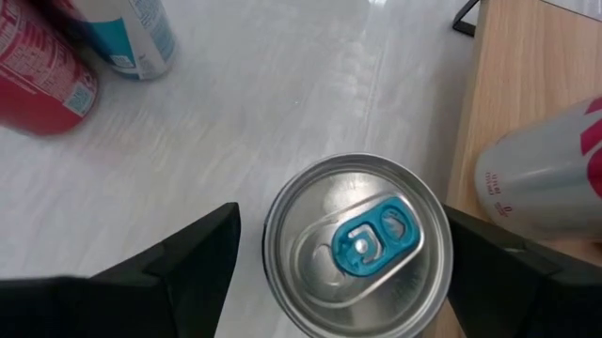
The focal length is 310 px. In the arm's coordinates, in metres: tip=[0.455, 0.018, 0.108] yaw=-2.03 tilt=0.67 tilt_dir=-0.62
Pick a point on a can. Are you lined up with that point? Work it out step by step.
Can: pixel (357, 246)
Going straight down, the gripper lands at: (327, 220)
Offset right in the picture: about 0.004 m
Offset up in the picture: about -0.010 m
Picture right, in the arm's axes = (cos(yaw), sin(yaw)) = (cos(-2.03), sin(-2.03)) = (-0.443, -0.896)
Picture up, in the arm's axes = (-sin(yaw), cos(yaw)) = (0.896, -0.443)
Move = offset right * picture right + offset up * picture up = 0.004 * (-0.443, -0.896) + (-0.010) * (0.896, -0.443) = (-0.011, 0.001) m
New position = tip + move = (0.455, 0.018) + (-0.011, 0.001) = (0.444, 0.019) m
Distance to move = sqrt((-0.011)^2 + 0.001^2) = 0.011 m
Lined up (within 0.02 m)? 0.011 < 0.02, so yes
